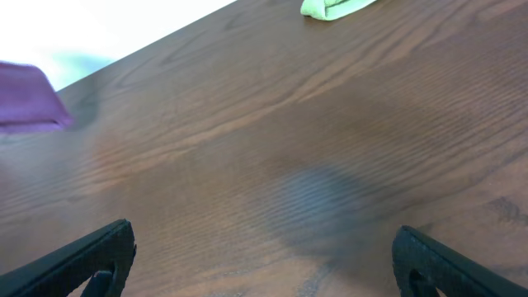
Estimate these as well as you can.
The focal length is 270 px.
Q1. Is the purple cloth at [34, 112] rightward of where the gripper currently is? (Y/N)
A1. N

Q2. From the tips of the fingers, how far forward along the approach axis is the purple cloth at [34, 112]?
A2. About 274 millimetres along the axis.

